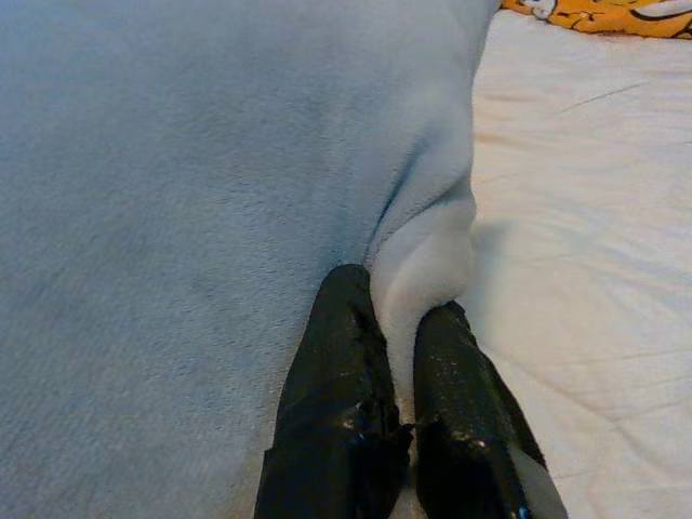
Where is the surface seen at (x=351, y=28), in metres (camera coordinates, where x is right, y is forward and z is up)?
(0.002, 0.114, 0.060)

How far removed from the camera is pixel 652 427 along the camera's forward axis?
0.788 feet

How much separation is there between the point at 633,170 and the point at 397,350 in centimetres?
45.1

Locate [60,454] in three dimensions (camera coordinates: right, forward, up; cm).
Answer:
(-4.6, 7.1, -3.2)

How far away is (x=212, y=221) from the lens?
9.6 cm

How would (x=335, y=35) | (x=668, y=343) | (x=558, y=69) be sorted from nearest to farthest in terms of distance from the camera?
(x=335, y=35)
(x=668, y=343)
(x=558, y=69)

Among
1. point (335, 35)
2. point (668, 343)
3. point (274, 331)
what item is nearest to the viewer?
point (274, 331)

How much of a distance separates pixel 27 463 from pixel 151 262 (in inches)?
1.52

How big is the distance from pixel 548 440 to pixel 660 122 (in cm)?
40.4

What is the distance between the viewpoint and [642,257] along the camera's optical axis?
334 millimetres

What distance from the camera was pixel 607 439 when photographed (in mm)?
241

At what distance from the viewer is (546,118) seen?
0.546m

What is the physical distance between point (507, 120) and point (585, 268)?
0.964 ft

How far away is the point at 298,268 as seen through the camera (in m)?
0.096

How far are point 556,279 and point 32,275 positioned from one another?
0.339 m

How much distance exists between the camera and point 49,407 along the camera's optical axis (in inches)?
2.87

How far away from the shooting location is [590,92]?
1.872 ft

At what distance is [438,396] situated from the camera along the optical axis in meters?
0.063

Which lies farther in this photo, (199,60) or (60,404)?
(199,60)

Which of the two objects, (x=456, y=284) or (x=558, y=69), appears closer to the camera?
(x=456, y=284)

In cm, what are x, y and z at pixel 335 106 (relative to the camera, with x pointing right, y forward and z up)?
(-0.2, 10.9, 3.7)

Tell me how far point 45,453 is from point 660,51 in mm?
797
